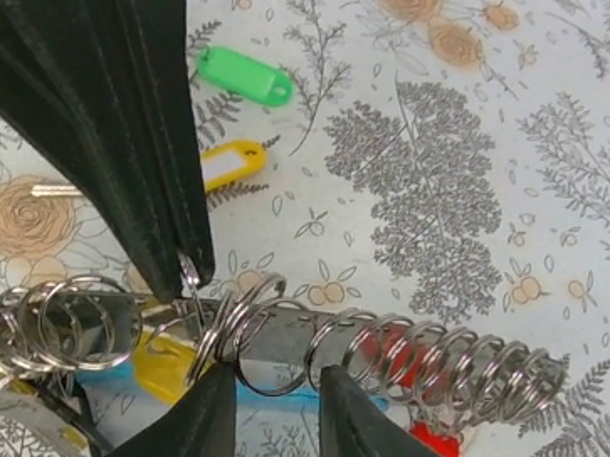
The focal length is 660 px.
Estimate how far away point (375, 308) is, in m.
0.289
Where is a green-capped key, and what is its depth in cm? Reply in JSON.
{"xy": [227, 69], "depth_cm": 31.4}
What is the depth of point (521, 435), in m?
0.280
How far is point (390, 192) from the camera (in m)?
0.311
